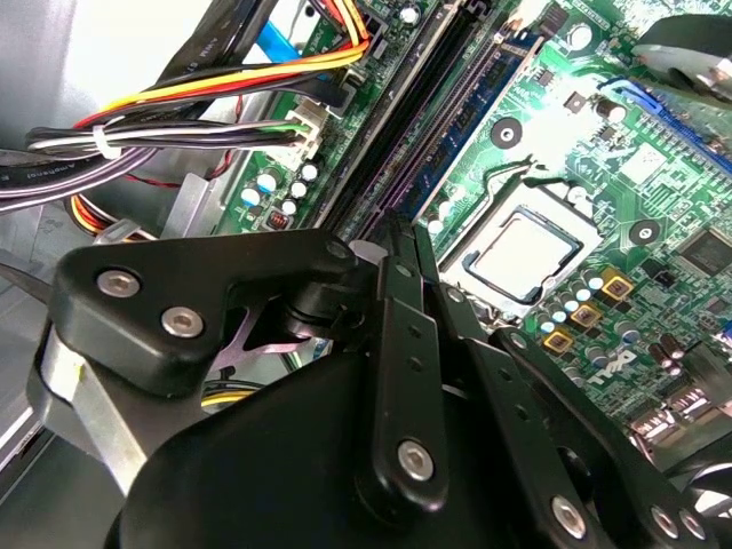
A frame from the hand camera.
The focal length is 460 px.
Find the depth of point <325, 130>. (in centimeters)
17 cm
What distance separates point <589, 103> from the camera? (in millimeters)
165 mm
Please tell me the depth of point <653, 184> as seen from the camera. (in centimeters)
18 cm
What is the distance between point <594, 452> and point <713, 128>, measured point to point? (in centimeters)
10 cm
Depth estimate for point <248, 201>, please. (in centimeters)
19 cm
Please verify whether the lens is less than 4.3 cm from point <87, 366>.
no
